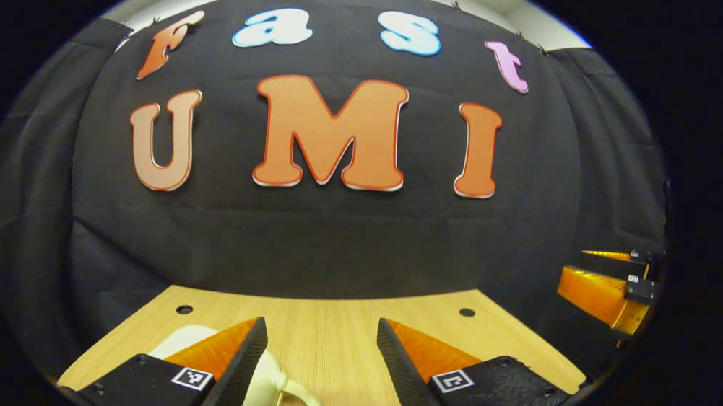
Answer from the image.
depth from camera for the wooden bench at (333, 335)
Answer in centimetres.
Around 50.0 centimetres.
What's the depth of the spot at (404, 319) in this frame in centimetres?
Around 58.7 centimetres.
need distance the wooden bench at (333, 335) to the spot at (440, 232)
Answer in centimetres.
Around 44.1 centimetres.
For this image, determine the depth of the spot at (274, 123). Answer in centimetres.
Around 50.8 centimetres.
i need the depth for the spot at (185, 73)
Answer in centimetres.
Around 42.9 centimetres.
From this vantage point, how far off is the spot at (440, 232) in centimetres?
Around 64.8 centimetres.
